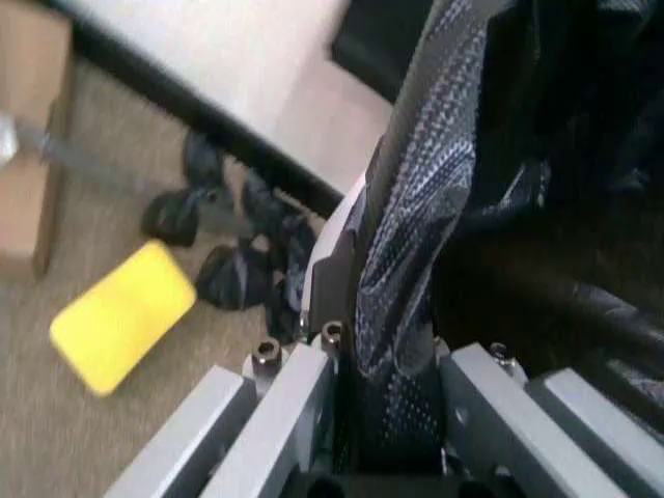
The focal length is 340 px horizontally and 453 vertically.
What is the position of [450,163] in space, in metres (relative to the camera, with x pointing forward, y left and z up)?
(0.077, -0.028, 0.015)

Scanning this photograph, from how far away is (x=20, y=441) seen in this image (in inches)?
10.53

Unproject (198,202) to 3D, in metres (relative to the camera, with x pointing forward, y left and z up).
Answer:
(0.388, 0.152, 0.042)

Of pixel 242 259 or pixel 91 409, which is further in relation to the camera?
pixel 242 259

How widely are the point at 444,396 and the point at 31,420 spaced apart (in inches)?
13.49

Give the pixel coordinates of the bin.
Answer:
(335,230)

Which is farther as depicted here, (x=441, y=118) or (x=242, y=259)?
(x=242, y=259)

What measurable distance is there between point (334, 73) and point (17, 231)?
0.305 metres

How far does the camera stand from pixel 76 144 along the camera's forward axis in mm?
354

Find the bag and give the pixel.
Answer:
[487, 125]

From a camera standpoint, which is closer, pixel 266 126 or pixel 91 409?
pixel 91 409

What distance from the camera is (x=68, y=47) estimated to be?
32.9 centimetres

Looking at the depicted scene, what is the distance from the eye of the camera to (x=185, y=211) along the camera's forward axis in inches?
14.59

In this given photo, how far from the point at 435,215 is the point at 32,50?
15.48 inches

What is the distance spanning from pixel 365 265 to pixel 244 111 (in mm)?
376

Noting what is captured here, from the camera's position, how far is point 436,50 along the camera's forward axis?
0.260 feet

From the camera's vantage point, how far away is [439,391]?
0.279 feet

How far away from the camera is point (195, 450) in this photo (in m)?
0.064

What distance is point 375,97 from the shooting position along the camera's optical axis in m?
0.381
